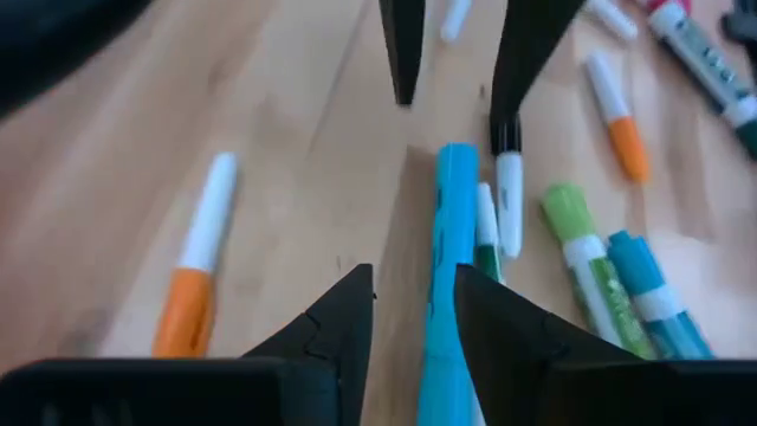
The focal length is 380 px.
how far in front of the tool tip is the blue marker @ (x=668, y=324), along the approach
In inches, please. Tell me briefly.
The blue marker @ (x=668, y=324): 1.7 inches.
What lateral offset do the fingertips have to make up to be aligned with the blue marker @ (x=668, y=324), in inches? Reply in plain English.
4.5 inches to the right to line up with the blue marker @ (x=668, y=324).
